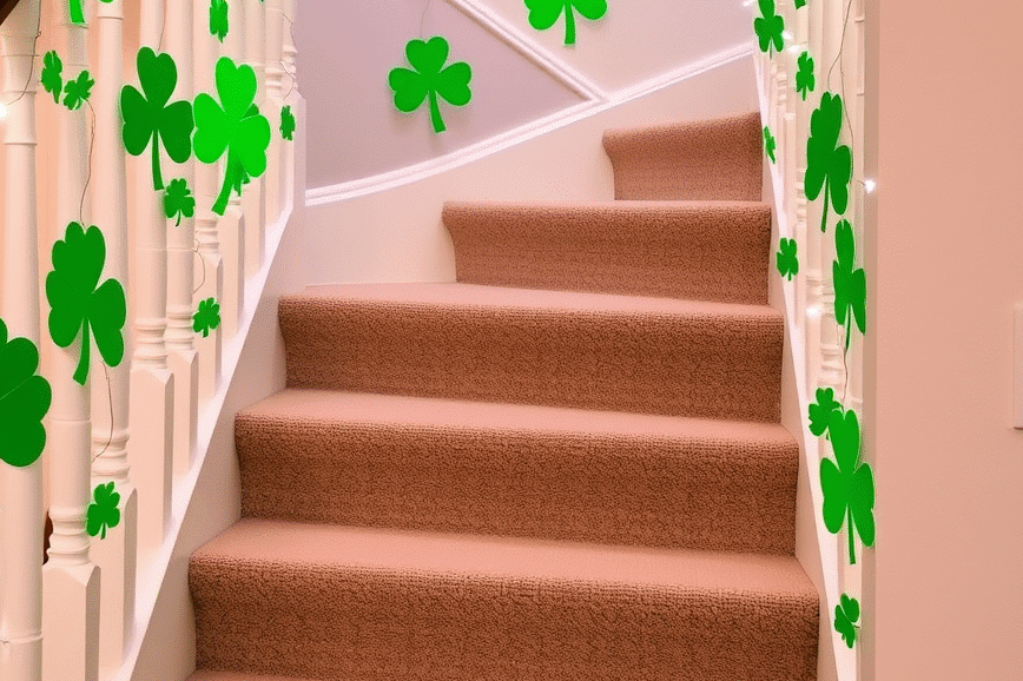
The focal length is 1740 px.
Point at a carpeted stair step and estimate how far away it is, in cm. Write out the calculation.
Location: (519, 468)
Edge pixels: (241, 453), (792, 489)
Apparent span = √((792 - 241)² + (489 - 453)²) = 552 px
Physical span ≈ 79.2 cm
Distance from the camera = focal length · physical span / apparent span = 1740 · 79.2 / 552 = 249.7 cm
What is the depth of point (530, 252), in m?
3.265
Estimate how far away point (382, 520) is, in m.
2.538
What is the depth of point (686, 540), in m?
2.456
